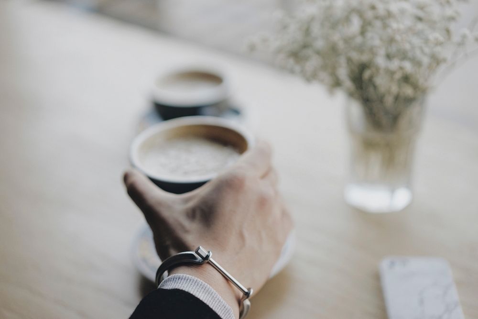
Give the depth of the glass vase at (381, 155) relative to the camera. Report lengths in metres.

0.680

The white saucer at (154, 261), length end to end in metres?

0.142

What's the end-to-end length of the glass vase at (381, 155) in metres?

0.097

need distance the coffee cup held in hand at (189, 150) to the glass vase at (381, 155)
Report lengths in metres.

0.179

